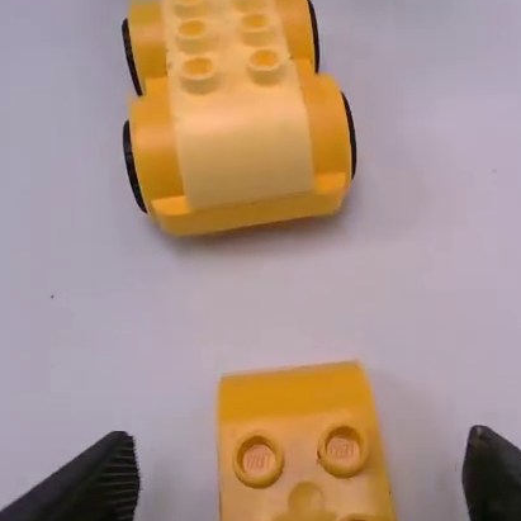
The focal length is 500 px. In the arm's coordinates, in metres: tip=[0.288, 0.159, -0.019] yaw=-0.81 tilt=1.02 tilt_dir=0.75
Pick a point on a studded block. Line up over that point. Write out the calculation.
Studded block: at (307, 465)
Where the gripper would land: (299, 457)
Offset right in the picture ≈ 0.001 m
Offset up in the picture ≈ -0.003 m
Picture right, in the arm's axes = (cos(yaw), sin(yaw)) = (cos(-0.81), sin(-0.81)) = (0.689, -0.724)
Picture up, in the arm's axes = (-sin(yaw), cos(yaw)) = (0.724, 0.689)
Move = offset right · picture right + offset up · picture up = 0.001 · (0.689, -0.724) + (-0.003) · (0.724, 0.689) = (-0.001, -0.003) m
Target = tip + move = (0.288, 0.159) + (-0.001, -0.003) = (0.287, 0.156) m
Distance to move = √((-0.001)² + (-0.003)²) = 0.003 m
Lined up before moving (within 0.02 m)? 0.003 < 0.02, so yes
